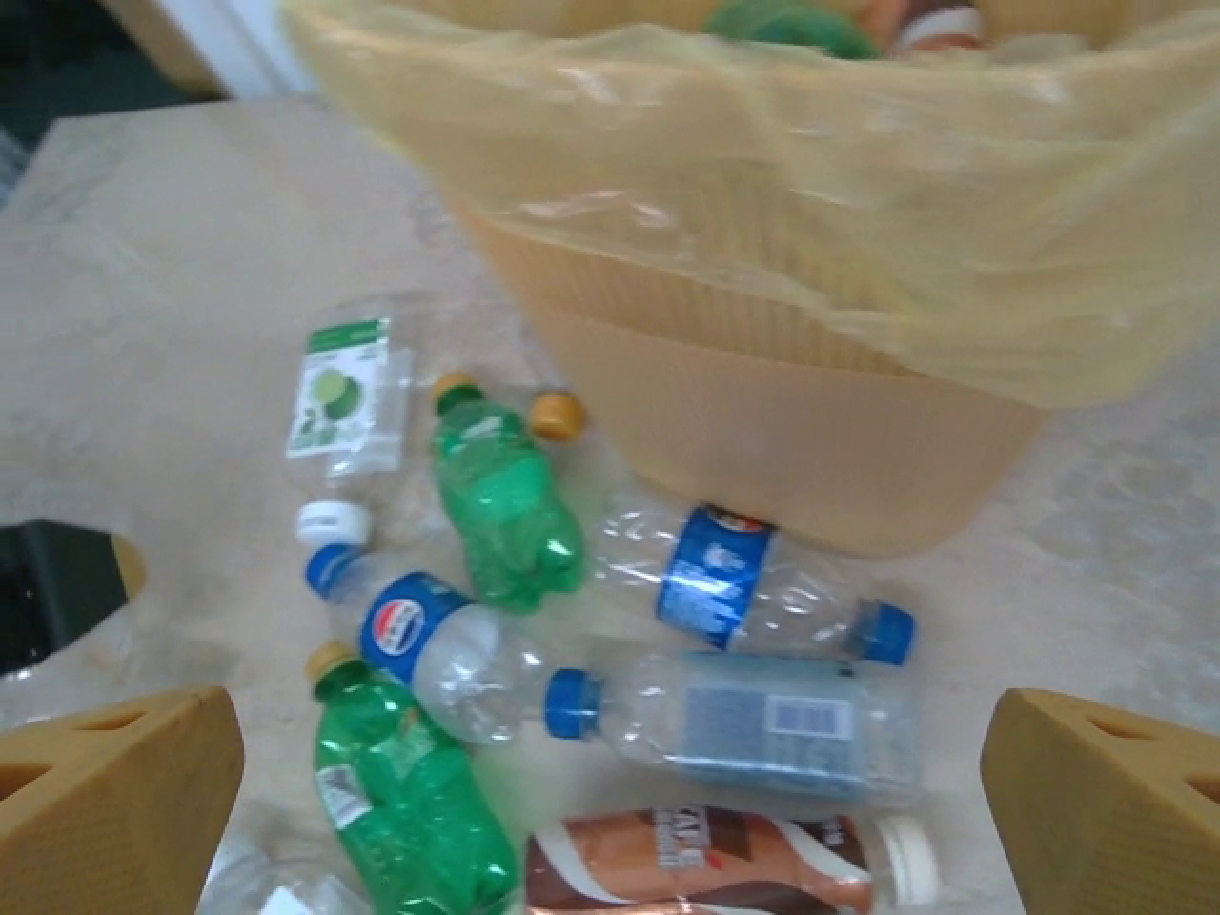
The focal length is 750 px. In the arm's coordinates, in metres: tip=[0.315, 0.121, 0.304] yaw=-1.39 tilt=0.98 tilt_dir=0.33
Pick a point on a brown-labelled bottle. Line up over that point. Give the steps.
Brown-labelled bottle: pixel (706, 868)
Spot straight below the gripper: (749, 814)
Error right in the image ≈ -0.017 m
Error up in the image ≈ -0.019 m
Image right, in the arm's axes = (cos(yaw), sin(yaw)) = (cos(-1.39), sin(-1.39)) = (0.180, -0.984)
Image up, in the arm's axes = (-sin(yaw), cos(yaw)) = (0.984, 0.180)
Move = error right × image right + error up × image up = -0.017 × (0.180, -0.984) + (-0.019) × (0.984, 0.180) = (-0.022, 0.013) m
New position = tip + move = (0.315, 0.121) + (-0.022, 0.013) = (0.293, 0.134) m
Distance to move = √((-0.022)² + 0.013²) = 0.026 m
Lined up before the move (within 0.02 m)? 0.026 ≥ 0.02, so no
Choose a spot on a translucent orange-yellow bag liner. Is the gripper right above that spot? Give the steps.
Translucent orange-yellow bag liner: pixel (801, 191)
Spot straight below the gripper: (749, 814)
Error right in the image ≈ 0.033 m
Error up in the image ≈ 0.082 m
Image right, in the arm's axes = (cos(yaw), sin(yaw)) = (cos(-1.39), sin(-1.39)) = (0.180, -0.984)
Image up, in the arm's axes = (-sin(yaw), cos(yaw)) = (0.984, 0.180)
Move = error right × image right + error up × image up = 0.033 × (0.180, -0.984) + 0.082 × (0.984, 0.180) = (0.087, -0.018) m
New position = tip + move = (0.315, 0.121) + (0.087, -0.018) = (0.402, 0.103) m
Distance to move = √(0.087² + (-0.018)²) = 0.089 m
Lined up (within 0.02 m)? 0.089 ≥ 0.02, so no
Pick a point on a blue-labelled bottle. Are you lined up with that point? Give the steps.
Blue-labelled bottle: pixel (429, 650)
Spot straight below the gripper: (749, 814)
Error right in the image ≈ -0.141 m
Error up in the image ≈ 0.070 m
Image right, in the arm's axes = (cos(yaw), sin(yaw)) = (cos(-1.39), sin(-1.39)) = (0.180, -0.984)
Image up, in the arm's axes = (-sin(yaw), cos(yaw)) = (0.984, 0.180)
Move = error right × image right + error up × image up = -0.141 × (0.180, -0.984) + 0.070 × (0.984, 0.180) = (0.044, 0.151) m
New position = tip + move = (0.315, 0.121) + (0.044, 0.151) = (0.359, 0.272) m
Distance to move = √(0.044² + 0.151²) = 0.157 m
Lined up (within 0.02 m)? 0.157 ≥ 0.02, so no
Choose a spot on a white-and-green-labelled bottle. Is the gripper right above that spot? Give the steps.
White-and-green-labelled bottle: pixel (345, 391)
Spot straight below the gripper: (749, 814)
Error right in the image ≈ -0.222 m
Error up in the image ≈ 0.235 m
Image right, in the arm's axes = (cos(yaw), sin(yaw)) = (cos(-1.39), sin(-1.39)) = (0.180, -0.984)
Image up, in the arm's axes = (-sin(yaw), cos(yaw)) = (0.984, 0.180)
Move = error right × image right + error up × image up = -0.222 × (0.180, -0.984) + 0.235 × (0.984, 0.180) = (0.191, 0.261) m
New position = tip + move = (0.315, 0.121) + (0.191, 0.261) = (0.506, 0.382) m
Distance to move = √(0.191² + 0.261²) = 0.323 m
Lined up (within 0.02 m)? 0.323 ≥ 0.02, so no
